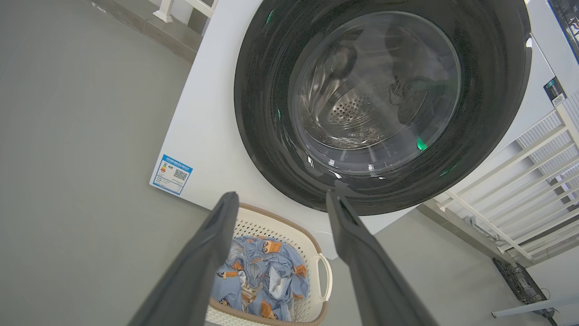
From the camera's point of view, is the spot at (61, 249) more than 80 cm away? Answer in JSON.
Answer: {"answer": false}
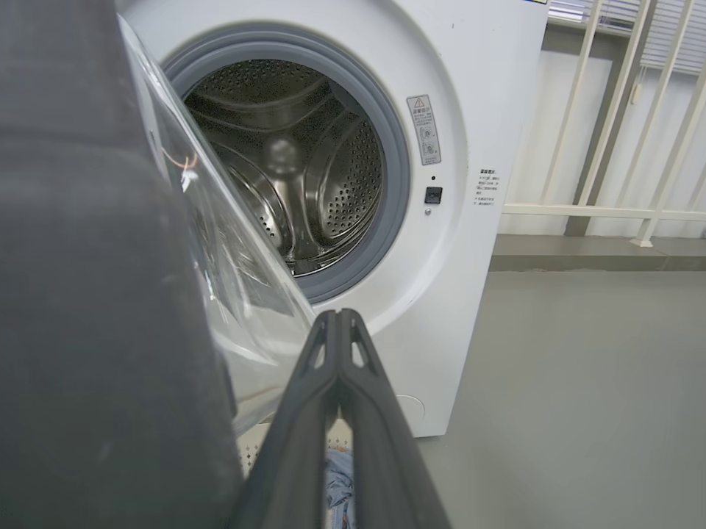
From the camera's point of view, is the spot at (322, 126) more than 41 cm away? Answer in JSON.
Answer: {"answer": true}
